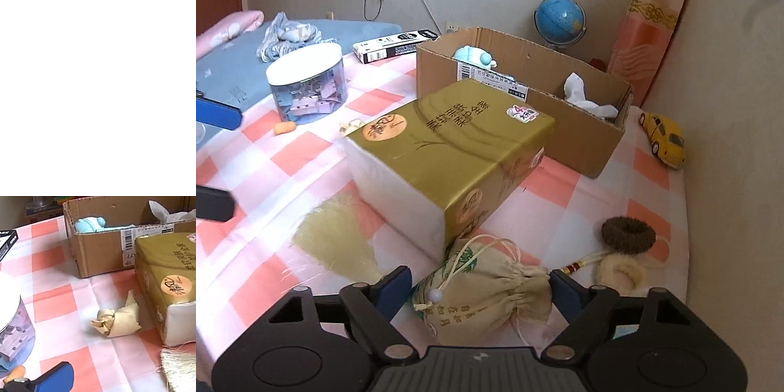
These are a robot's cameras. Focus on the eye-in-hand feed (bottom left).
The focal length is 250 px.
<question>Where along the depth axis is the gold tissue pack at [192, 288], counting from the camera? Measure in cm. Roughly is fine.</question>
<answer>23 centimeters</answer>
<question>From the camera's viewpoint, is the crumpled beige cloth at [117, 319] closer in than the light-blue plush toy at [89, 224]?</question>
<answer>Yes</answer>
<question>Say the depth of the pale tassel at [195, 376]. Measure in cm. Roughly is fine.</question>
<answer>22 centimeters</answer>
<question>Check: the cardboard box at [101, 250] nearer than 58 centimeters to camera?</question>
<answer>Yes</answer>
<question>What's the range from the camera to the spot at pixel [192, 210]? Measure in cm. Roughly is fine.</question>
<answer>39 centimeters</answer>
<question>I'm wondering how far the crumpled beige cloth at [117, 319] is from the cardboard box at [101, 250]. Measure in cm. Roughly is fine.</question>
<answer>12 centimeters</answer>
